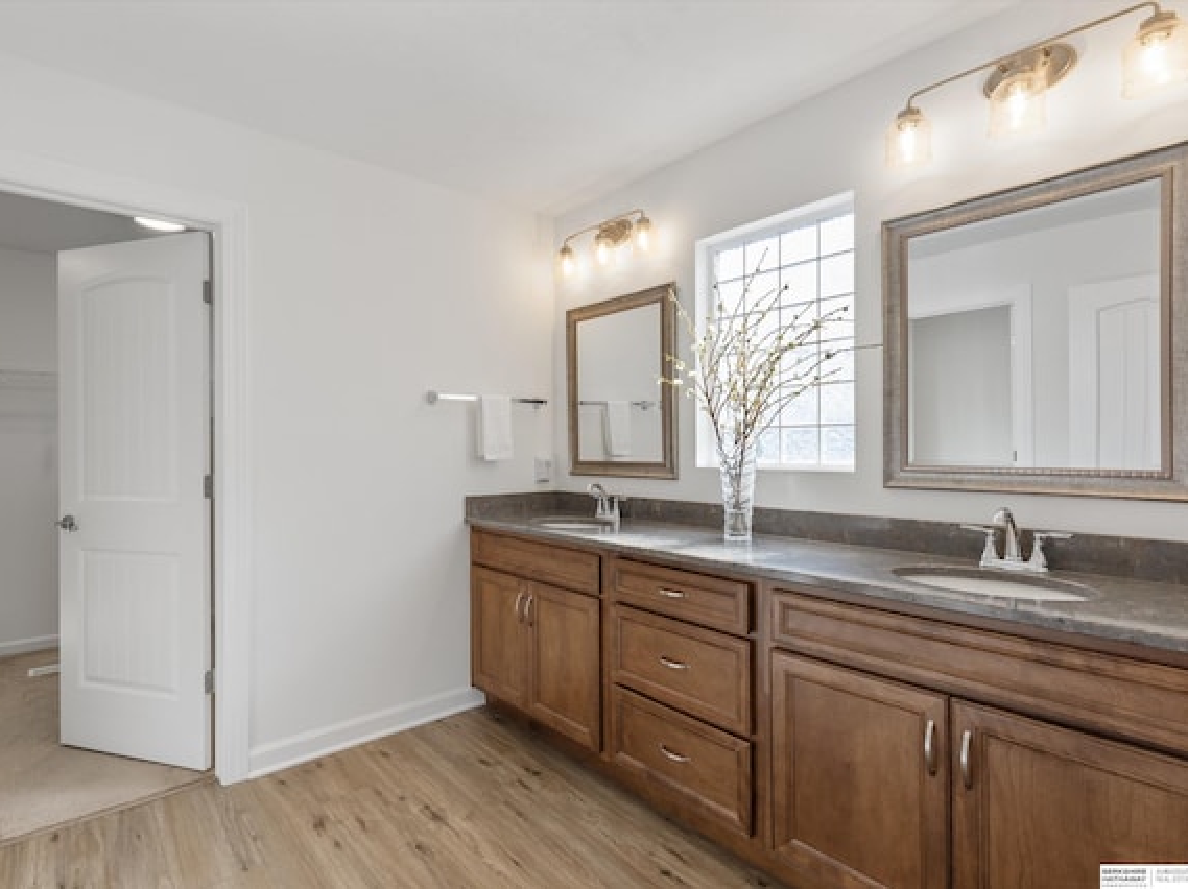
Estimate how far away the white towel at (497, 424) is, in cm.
305.1
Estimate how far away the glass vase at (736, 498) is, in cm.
224.2
